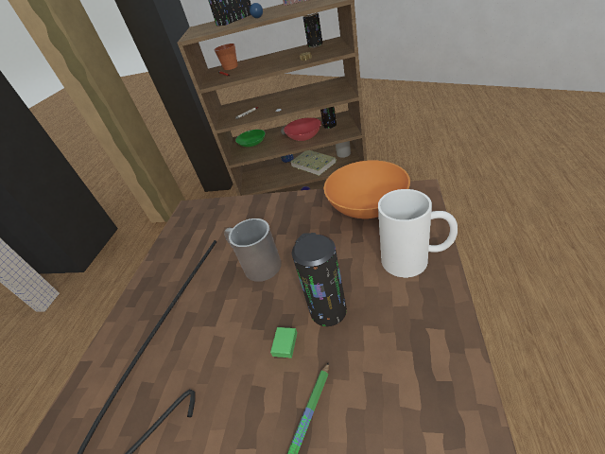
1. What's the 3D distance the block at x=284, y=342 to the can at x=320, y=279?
Approx. 115 millimetres
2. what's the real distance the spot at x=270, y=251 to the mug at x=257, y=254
Approx. 25 millimetres
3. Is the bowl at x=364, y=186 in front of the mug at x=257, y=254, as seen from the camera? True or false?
False
